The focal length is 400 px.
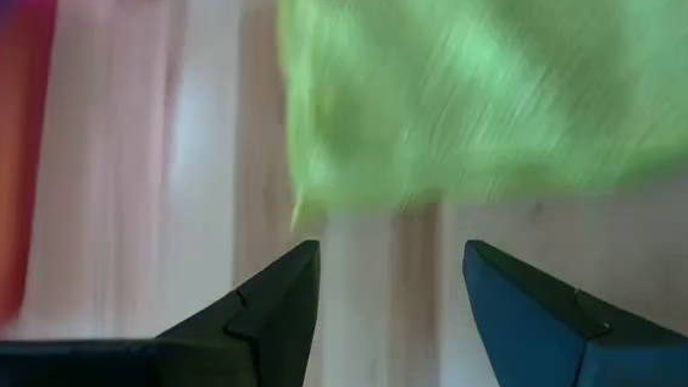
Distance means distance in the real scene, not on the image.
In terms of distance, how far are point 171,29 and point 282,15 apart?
63 mm

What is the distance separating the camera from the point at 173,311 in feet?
0.59

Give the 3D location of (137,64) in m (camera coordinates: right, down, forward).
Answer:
(-0.102, -0.064, 0.199)

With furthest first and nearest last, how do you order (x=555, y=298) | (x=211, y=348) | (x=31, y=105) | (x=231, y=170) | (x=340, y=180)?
(x=31, y=105), (x=231, y=170), (x=340, y=180), (x=555, y=298), (x=211, y=348)

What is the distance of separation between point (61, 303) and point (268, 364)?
0.20 meters

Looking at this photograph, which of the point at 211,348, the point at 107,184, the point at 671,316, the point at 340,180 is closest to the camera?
the point at 211,348

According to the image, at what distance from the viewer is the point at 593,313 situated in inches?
2.52

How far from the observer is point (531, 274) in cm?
8.1

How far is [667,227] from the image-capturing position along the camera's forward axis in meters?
0.10

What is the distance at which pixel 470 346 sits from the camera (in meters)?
0.12

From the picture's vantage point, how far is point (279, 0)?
0.16 metres

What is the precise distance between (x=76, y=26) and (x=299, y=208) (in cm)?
17.6

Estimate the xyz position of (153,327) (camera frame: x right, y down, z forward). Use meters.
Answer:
(-0.087, 0.061, 0.184)

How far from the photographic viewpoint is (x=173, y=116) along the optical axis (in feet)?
0.61

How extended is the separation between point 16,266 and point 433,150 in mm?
234

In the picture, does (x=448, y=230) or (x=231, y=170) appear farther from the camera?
(x=231, y=170)

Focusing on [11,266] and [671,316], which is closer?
[671,316]

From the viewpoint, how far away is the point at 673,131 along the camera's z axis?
10.5 cm

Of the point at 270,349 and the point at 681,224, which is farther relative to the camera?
the point at 681,224

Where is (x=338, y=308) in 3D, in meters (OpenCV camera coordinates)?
(-0.002, 0.042, 0.145)

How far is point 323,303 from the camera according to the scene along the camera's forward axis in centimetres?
14.8

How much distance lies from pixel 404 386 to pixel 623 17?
0.13 meters

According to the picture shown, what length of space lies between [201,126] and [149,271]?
7.2 centimetres
